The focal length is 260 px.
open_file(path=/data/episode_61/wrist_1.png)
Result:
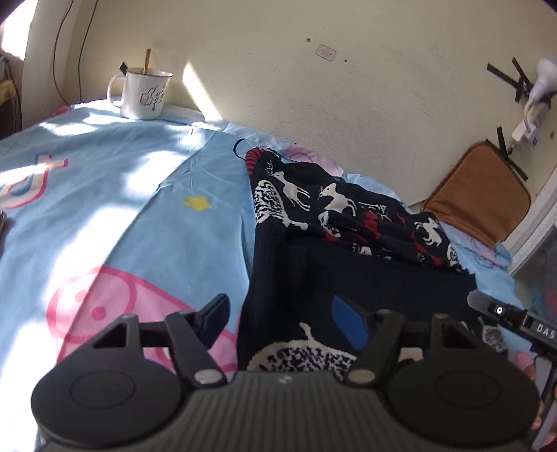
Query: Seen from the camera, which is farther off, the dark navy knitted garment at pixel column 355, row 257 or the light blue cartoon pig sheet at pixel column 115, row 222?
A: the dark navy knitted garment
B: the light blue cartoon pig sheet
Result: A
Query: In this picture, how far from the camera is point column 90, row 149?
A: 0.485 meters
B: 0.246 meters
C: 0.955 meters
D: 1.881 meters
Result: B
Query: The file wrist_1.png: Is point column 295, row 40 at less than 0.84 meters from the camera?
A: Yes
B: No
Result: A
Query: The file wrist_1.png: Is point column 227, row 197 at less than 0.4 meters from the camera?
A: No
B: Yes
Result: B
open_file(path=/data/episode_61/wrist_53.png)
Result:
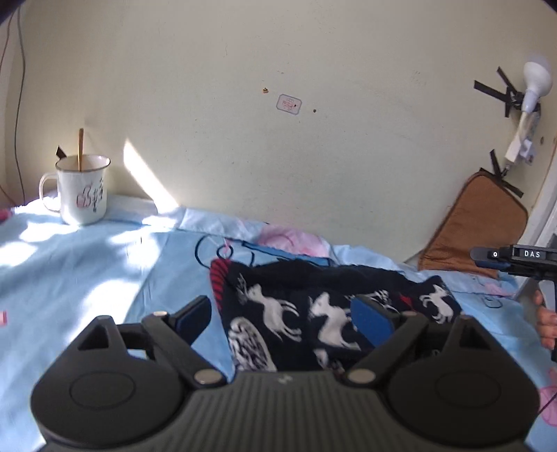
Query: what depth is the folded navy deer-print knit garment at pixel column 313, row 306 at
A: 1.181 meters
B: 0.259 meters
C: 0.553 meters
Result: B
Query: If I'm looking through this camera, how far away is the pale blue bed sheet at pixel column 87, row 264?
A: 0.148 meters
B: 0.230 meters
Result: B
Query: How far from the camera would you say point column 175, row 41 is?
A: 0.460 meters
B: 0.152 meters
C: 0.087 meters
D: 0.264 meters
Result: D
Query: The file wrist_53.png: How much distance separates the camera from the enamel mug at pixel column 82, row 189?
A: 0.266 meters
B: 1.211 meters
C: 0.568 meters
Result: A
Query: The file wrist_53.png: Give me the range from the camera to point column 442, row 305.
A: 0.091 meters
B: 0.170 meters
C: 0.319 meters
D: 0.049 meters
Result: C
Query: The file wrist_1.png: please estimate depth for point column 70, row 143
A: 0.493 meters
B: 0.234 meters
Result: B
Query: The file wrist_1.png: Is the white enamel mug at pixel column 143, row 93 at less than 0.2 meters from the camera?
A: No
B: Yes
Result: A
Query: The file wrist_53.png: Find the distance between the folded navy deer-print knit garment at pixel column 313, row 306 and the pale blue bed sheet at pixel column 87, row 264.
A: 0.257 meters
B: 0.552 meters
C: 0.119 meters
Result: A
